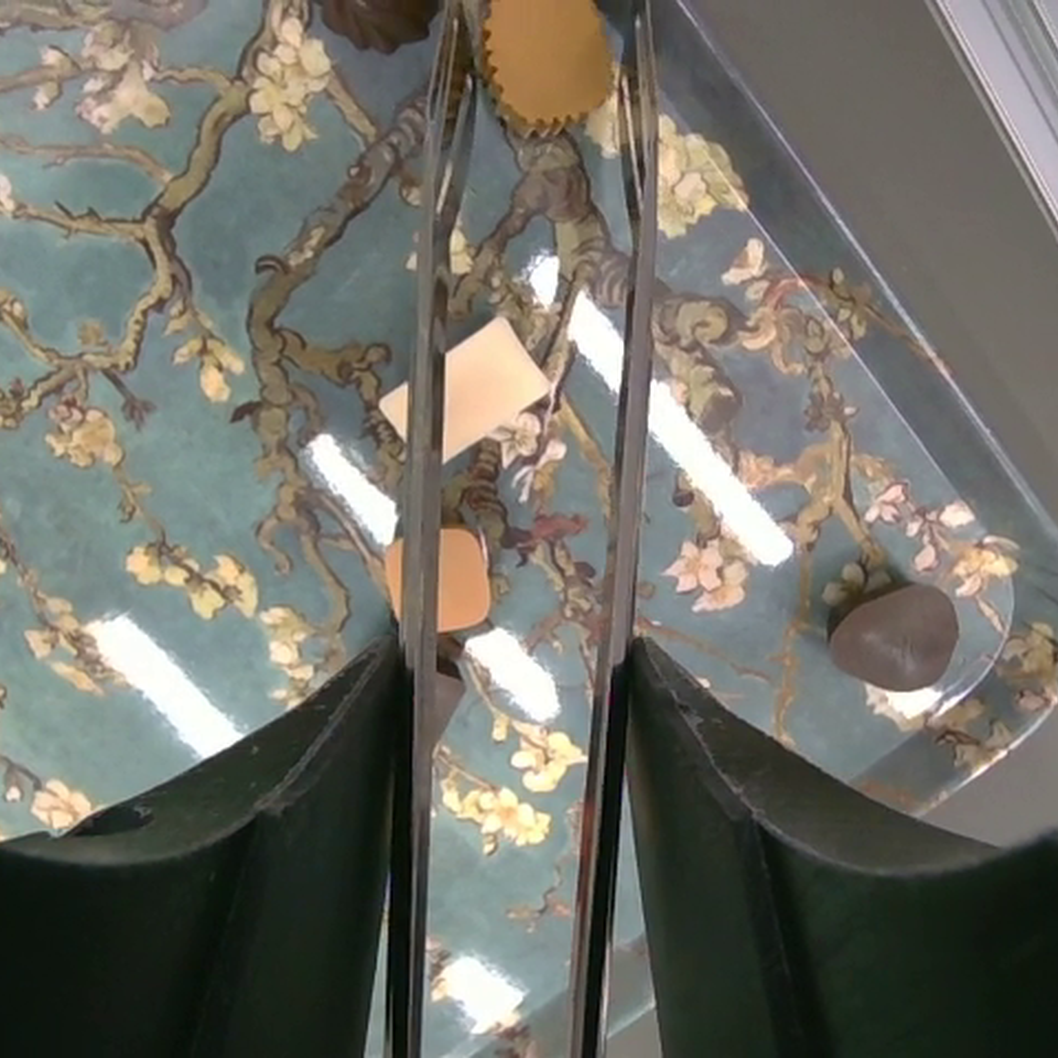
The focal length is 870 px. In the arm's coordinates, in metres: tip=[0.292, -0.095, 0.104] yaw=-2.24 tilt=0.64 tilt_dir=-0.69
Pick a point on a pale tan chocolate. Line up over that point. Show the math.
Pale tan chocolate: at (547, 60)
Going straight down, the gripper lands at: (512, 538)
Gap right in the image ≈ 0.007 m
Gap up in the image ≈ 0.111 m
Image right, in the arm's axes = (cos(yaw), sin(yaw)) = (cos(-2.24), sin(-2.24)) = (-0.620, -0.784)
Image up, in the arm's axes = (-sin(yaw), cos(yaw)) = (0.784, -0.620)
Move = gap right × image right + gap up × image up = 0.007 × (-0.620, -0.784) + 0.111 × (0.784, -0.620) = (0.083, -0.074) m
Goal = tip + move = (0.292, -0.095) + (0.083, -0.074) = (0.375, -0.169) m
Distance to move = √(0.083² + (-0.074)²) = 0.111 m
Already lined up (within 0.02 m)? 0.111 ≥ 0.02, so no
